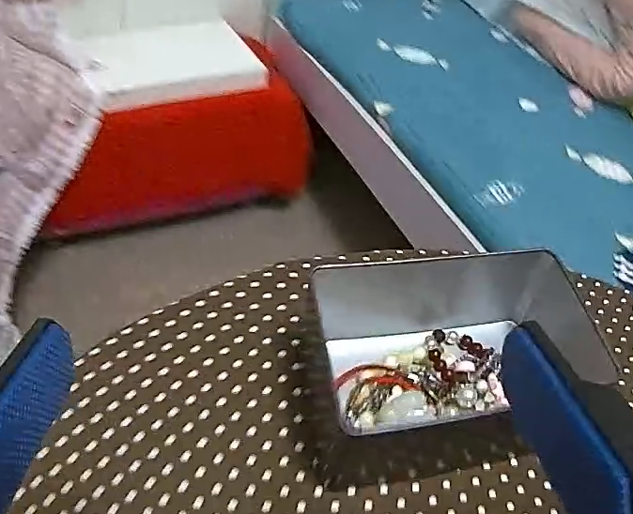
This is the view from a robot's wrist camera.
<question>Is the camera more than 53 centimetres away from the metal tin seen at (563, 306)?</question>
<answer>no</answer>
<question>Taking 40 centimetres as the threshold, is the jewelry seen at (424, 385) beyond it from the camera?</question>
<answer>no</answer>
<question>I want to know how far point (224, 268) is from the camera. A rough figure will do. Write numbers in words.</question>
<answer>one hundred thirty-two centimetres</answer>
<question>I want to know how far point (100, 243) is from the camera. A rough figure will do. Write numbers in words.</question>
<answer>one hundred thirty-one centimetres</answer>
<question>Tell me how far into the scene point (582, 37) sits, measured from the camera. A rough figure will do. Write numbers in words.</question>
<answer>one hundred twenty-one centimetres</answer>
<question>Point (239, 43) and point (152, 481): which of them is farther from the lens?</question>
<answer>point (239, 43)</answer>
